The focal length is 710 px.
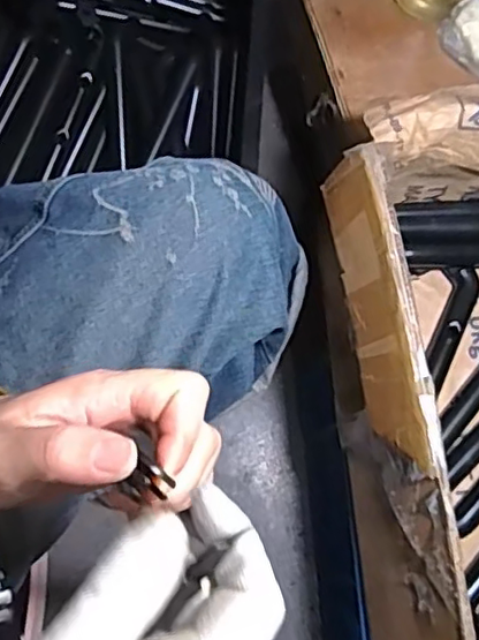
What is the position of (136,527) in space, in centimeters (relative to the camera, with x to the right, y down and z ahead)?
(-3.4, 6.7, 23.1)

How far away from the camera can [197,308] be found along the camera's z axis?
445 mm

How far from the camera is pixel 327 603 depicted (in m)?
0.800

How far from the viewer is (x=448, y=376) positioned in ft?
2.078

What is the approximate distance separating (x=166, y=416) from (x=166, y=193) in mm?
194

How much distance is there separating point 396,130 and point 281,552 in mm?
499

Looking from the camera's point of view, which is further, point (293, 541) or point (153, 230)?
point (293, 541)

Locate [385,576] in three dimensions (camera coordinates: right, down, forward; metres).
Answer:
(0.113, 0.199, 0.563)

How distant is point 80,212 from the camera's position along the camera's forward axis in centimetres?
44.2

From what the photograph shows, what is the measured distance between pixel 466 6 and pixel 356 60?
0.375 ft

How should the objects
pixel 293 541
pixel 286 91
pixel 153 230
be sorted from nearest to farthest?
1. pixel 153 230
2. pixel 293 541
3. pixel 286 91

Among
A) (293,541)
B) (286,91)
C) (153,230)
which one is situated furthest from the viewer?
(286,91)

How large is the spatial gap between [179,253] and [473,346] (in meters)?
0.343

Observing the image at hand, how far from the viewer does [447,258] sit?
0.650m

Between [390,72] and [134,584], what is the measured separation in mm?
613

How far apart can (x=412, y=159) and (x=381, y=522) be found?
29.4 centimetres

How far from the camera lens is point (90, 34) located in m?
0.709

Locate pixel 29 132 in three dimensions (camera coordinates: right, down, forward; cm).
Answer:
(-21.7, -19.4, 71.8)

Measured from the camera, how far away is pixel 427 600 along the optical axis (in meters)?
0.508

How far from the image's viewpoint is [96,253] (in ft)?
1.428

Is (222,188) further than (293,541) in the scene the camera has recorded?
No

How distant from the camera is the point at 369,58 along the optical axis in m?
0.700

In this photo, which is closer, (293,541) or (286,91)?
(293,541)
